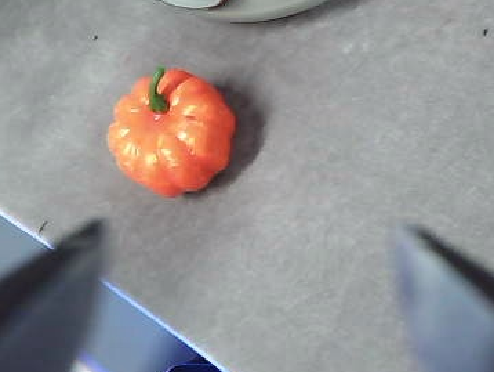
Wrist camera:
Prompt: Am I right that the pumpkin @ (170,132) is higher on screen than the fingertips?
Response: Yes.

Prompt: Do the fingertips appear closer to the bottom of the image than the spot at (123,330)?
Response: No.

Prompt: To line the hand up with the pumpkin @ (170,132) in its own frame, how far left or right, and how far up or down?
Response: To line the gripper up with the pumpkin @ (170,132) in its own frame, it should move 5.0 centimeters to the left and 7.6 centimeters down.

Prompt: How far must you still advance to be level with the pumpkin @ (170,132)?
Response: That'd be 23.7 centimeters.

